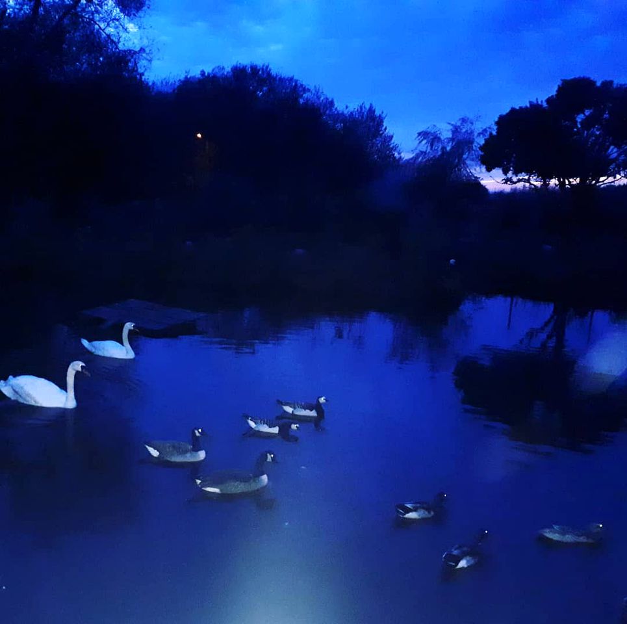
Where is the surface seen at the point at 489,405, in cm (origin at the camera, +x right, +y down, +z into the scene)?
(276, 147, 1090)

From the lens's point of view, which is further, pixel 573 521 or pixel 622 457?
pixel 622 457

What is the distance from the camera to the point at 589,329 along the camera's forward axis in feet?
60.3

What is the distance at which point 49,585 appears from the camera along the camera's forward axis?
215 inches

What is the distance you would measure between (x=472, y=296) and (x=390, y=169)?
17555 mm

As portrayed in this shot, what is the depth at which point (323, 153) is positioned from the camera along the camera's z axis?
114 feet

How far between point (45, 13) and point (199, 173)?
1400 centimetres

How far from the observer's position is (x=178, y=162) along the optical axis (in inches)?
1276

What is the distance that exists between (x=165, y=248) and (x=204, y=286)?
27.5 ft

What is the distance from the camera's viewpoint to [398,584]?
5.85 metres

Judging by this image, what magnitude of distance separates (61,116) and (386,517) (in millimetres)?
17888

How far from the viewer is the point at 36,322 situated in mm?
14531

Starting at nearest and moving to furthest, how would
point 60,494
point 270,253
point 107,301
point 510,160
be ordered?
point 60,494 → point 107,301 → point 270,253 → point 510,160

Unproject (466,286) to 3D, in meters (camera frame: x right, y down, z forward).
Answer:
(5.49, -0.92, 24.88)

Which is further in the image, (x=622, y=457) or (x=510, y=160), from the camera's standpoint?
(x=510, y=160)

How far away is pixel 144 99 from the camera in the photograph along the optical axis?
23.8 metres

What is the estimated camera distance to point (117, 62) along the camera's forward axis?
22562 millimetres

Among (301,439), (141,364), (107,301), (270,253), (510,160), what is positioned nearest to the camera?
(301,439)

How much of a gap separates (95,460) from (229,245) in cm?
2365

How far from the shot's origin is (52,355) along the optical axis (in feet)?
39.2

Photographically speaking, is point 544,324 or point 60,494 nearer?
point 60,494

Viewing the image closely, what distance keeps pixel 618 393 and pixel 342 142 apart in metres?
25.7

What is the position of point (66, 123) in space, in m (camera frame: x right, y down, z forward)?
(-7.48, -5.70, 21.05)
